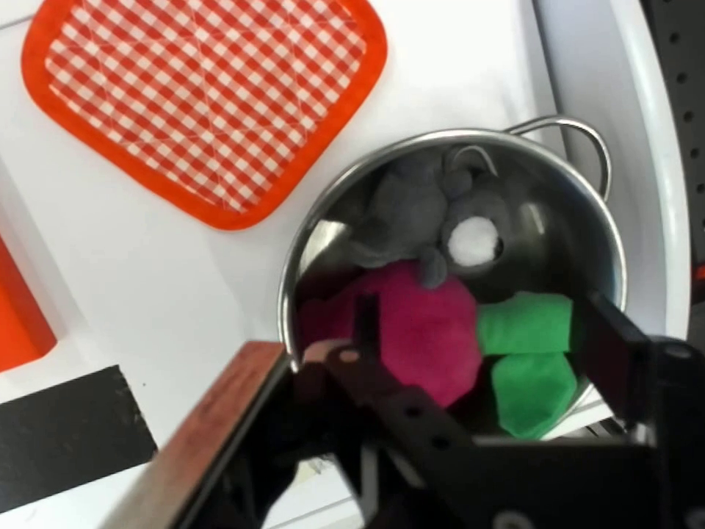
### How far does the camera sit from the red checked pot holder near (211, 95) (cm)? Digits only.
21.5

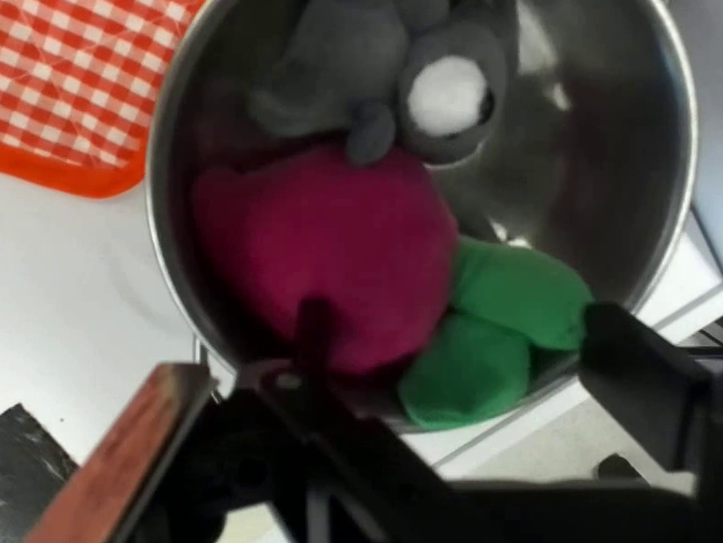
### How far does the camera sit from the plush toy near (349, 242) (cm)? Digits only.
15.4

